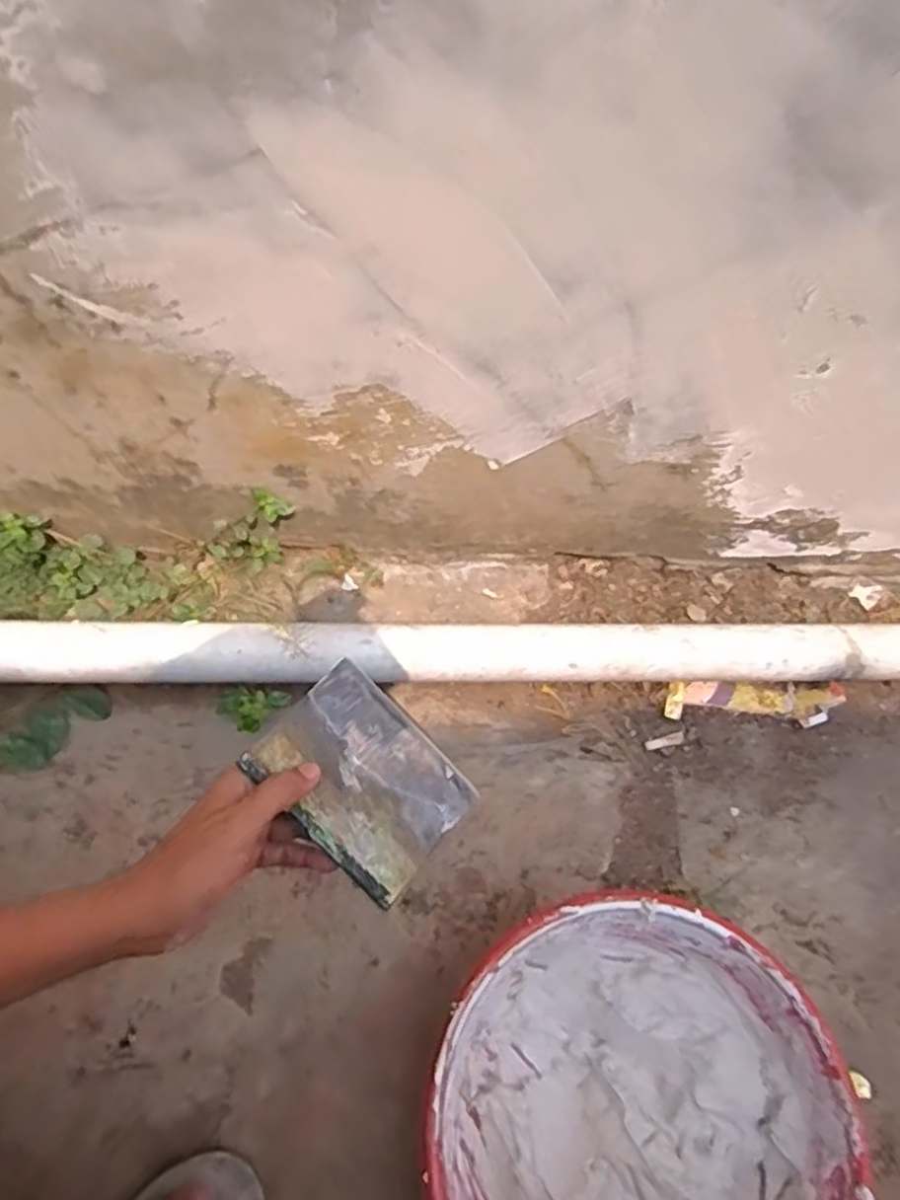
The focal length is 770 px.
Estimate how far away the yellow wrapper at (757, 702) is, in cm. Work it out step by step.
Opposite edges: (664, 700), (845, 702)
Actual size ≈ 15.6 cm
Size in the image = √((845 - 664)² + (702 - 700)²) = 181 px
Distance = focal length · actual size / size in the image = 770 · 15.6 / 181 = 66.4 cm
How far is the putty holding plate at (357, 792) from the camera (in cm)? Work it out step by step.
Opposite edges: (287, 709), (431, 851)
Actual size ≈ 11.9 cm
Size in the image = √((431 - 287)² + (851 - 709)²) = 202 px
Distance = focal length · actual size / size in the image = 770 · 11.9 / 202 = 45.4 cm
